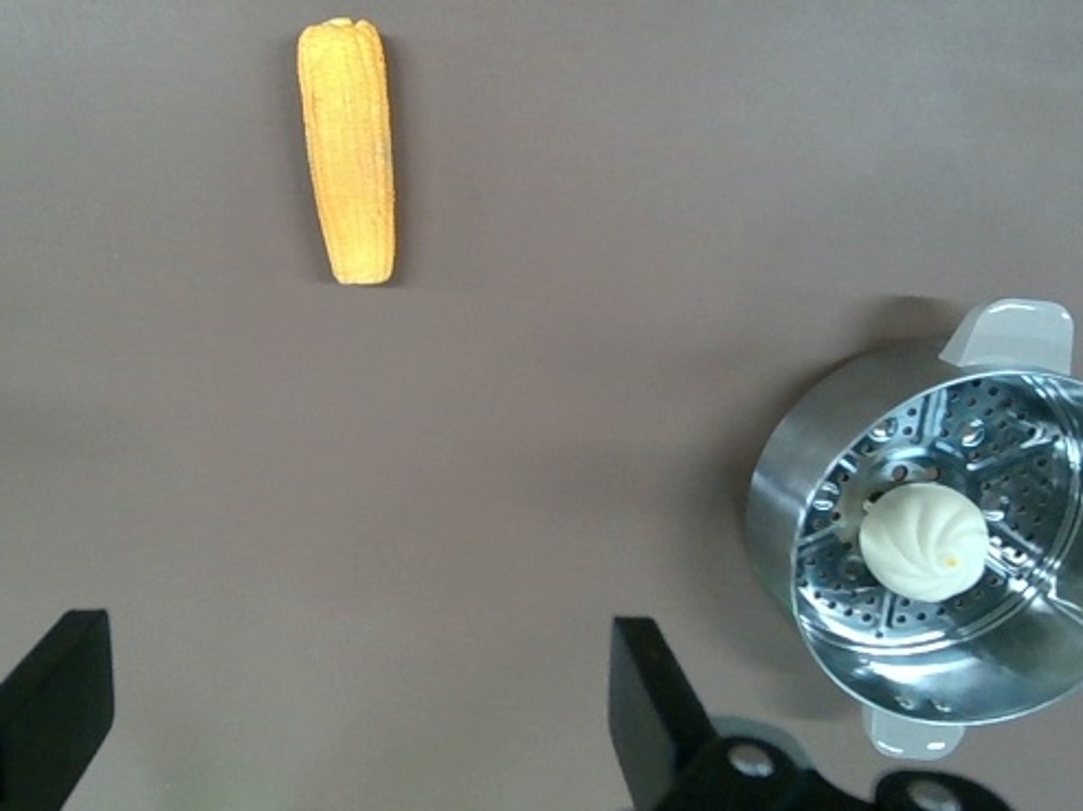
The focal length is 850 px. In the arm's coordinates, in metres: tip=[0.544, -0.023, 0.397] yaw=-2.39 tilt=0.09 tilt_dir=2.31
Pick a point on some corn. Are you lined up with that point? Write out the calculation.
Corn: at (339, 49)
Where the gripper would land: (402, 294)
Offset right in the picture ≈ -0.032 m
Offset up in the picture ≈ 0.149 m
Picture right, in the arm's axes = (cos(yaw), sin(yaw)) = (cos(-2.39), sin(-2.39)) = (-0.731, -0.683)
Picture up, in the arm's axes = (-sin(yaw), cos(yaw)) = (0.683, -0.731)
Move = offset right · picture right + offset up · picture up = -0.032 · (-0.731, -0.683) + 0.149 · (0.683, -0.731) = (0.125, -0.087) m
Goal = tip + move = (0.544, -0.023) + (0.125, -0.087) = (0.669, -0.110) m
Length of the move = √(0.125² + (-0.087)²) = 0.152 m
Lined up (within 0.02 m)? 0.152 ≥ 0.02, so no
